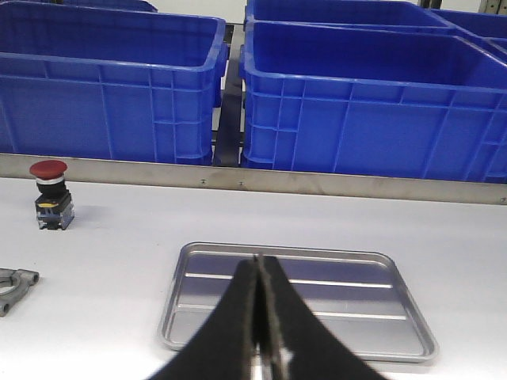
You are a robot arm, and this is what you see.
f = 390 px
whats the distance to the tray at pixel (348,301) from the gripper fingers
about 29.8 centimetres
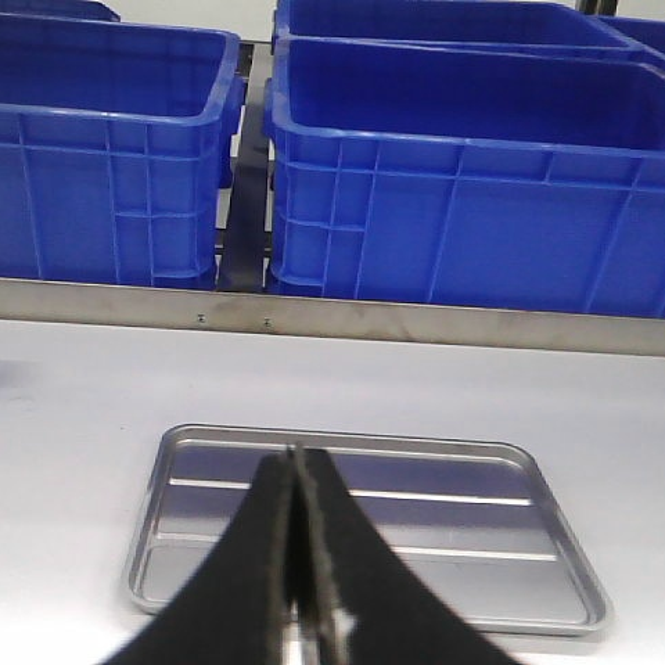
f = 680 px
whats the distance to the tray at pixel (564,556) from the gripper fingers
about 31.0 centimetres
